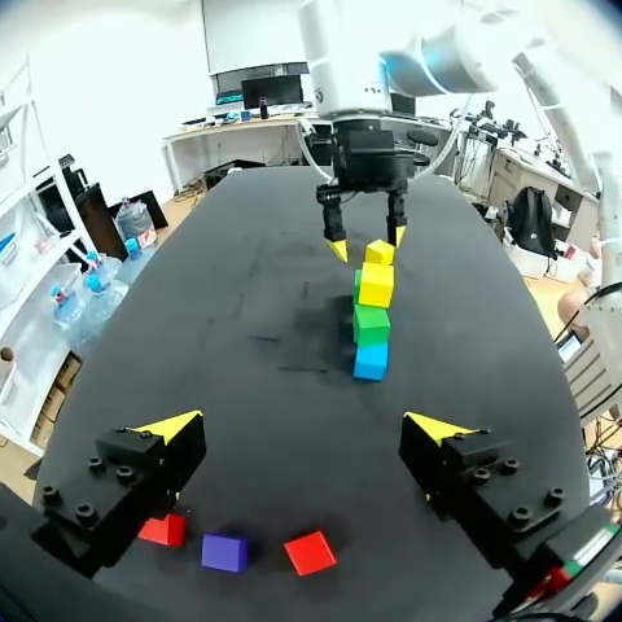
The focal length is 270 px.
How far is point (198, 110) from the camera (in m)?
2.457
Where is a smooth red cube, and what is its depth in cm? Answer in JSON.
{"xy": [319, 551], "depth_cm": 15.2}
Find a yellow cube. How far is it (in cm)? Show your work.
Pixel: (376, 277)
Endpoints: (374, 305), (379, 265)
Size in the image = √((379 - 374)² + (305 - 265)²) = 40 px
True size ≈ 3.9 cm
Distance = focal length · true size / size in the image = 270 · 3.9 / 40 = 26.3 cm
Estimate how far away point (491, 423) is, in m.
0.222
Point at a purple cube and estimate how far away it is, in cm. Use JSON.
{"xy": [220, 544], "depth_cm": 14.7}
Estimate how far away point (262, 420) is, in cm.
25.0
